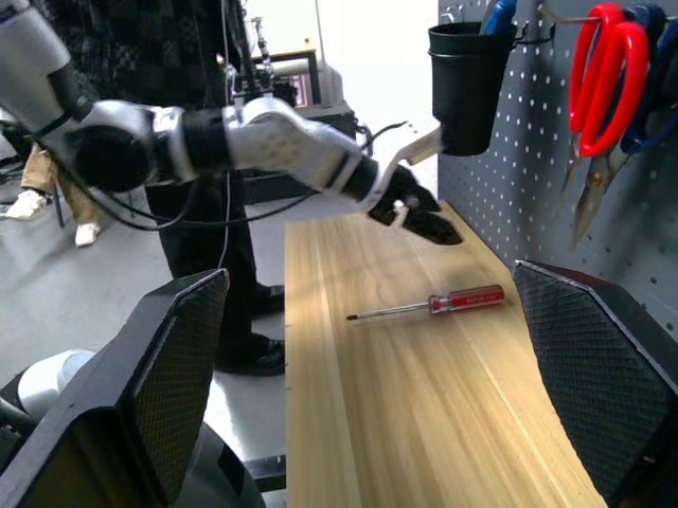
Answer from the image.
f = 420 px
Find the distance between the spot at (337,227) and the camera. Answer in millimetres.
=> 674 millimetres
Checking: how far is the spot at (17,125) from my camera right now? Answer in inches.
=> 13.0 inches
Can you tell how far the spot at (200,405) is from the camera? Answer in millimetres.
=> 81 millimetres
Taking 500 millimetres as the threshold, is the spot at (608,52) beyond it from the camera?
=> No
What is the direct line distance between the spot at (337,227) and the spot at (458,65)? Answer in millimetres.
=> 337 millimetres
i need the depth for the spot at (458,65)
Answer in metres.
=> 0.383 metres
